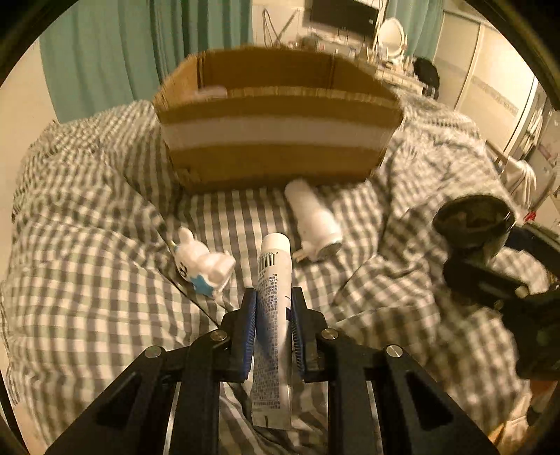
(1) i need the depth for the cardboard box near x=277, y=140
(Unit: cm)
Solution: 20.6 centimetres
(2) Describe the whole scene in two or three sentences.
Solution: A black gripper reaches over a rumpled checkered cloth, with a slim white printed tube between its fingers. Farther back on the cloth are a small white figure-like object, another white bottle-like item and an open cardboard box. Behind them are teal curtains and a cluttered desk area.
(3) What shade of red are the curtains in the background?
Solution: The curtains are not red; they are teal.
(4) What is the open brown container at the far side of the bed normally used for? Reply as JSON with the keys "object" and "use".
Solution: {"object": "cardboard box", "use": "storing or shipping items"}
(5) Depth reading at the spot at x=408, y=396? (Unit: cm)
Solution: 4.1 centimetres
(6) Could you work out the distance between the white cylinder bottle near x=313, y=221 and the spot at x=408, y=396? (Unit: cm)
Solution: 19.2 centimetres
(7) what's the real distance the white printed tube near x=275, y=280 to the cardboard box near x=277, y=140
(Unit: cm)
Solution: 15.4 centimetres
